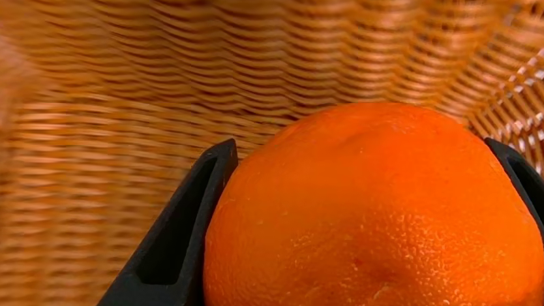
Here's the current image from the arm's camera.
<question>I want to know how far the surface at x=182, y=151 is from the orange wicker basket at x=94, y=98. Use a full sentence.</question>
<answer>The orange wicker basket at x=94, y=98 lies at a distance from the surface at x=182, y=151 of about 4.9 cm.</answer>
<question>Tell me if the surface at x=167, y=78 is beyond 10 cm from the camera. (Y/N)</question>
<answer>Y</answer>
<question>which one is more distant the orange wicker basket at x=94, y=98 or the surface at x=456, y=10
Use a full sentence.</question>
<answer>Between the surface at x=456, y=10 and the orange wicker basket at x=94, y=98, the one that lies farther from the camera is the orange wicker basket at x=94, y=98.</answer>
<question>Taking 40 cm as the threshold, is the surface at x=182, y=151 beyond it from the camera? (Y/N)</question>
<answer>N</answer>
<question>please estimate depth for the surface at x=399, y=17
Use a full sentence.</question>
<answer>The camera sees the surface at x=399, y=17 at a depth of 14.7 cm.</answer>
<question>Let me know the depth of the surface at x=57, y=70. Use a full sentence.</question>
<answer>The surface at x=57, y=70 sits 20.7 cm from the camera.</answer>
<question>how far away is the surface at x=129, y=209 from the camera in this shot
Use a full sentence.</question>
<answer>The distance between the lens and the surface at x=129, y=209 is 20.5 cm.</answer>
